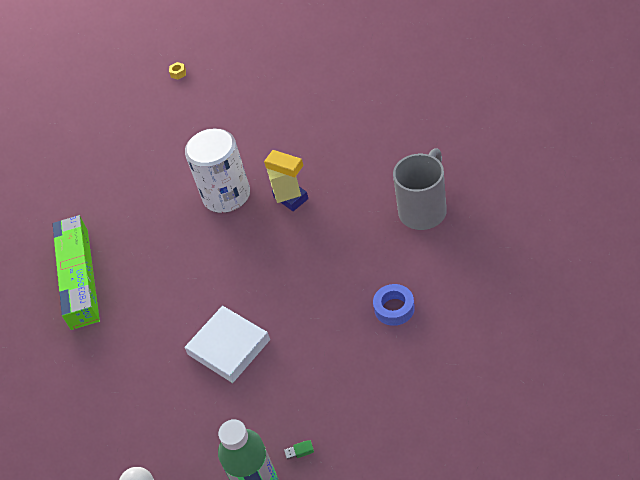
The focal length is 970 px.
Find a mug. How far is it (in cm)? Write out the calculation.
Location: (421, 202)
Edge pixels: (415, 154), (425, 229)
Size in the image = sqrt((425 - 415)^2 + (229 - 154)^2) = 76 px
Actual size ≈ 10.6 cm
Depth = focal length * actual size / size in the image = 970 * 10.6 / 76 = 135.3 cm
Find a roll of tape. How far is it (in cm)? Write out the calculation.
Location: (393, 294)
Edge pixels: (374, 308), (413, 300)
Size in the image = sqrt((413 - 374)^2 + (308 - 300)^2) = 40 px
Actual size ≈ 5.2 cm
Depth = focal length * actual size / size in the image = 970 * 5.2 / 40 = 126.1 cm
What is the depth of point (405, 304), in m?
1.266
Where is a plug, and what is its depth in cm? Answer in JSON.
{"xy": [299, 450], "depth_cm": 117.0}
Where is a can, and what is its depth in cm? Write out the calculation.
Location: (217, 170)
Edge pixels: (204, 130), (231, 210)
Size in the image = sqrt((231 - 204)^2 + (210 - 130)^2) = 84 px
Actual size ≈ 12.4 cm
Depth = focal length * actual size / size in the image = 970 * 12.4 / 84 = 143.2 cm
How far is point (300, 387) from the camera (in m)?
1.235
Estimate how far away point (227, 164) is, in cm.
136.5
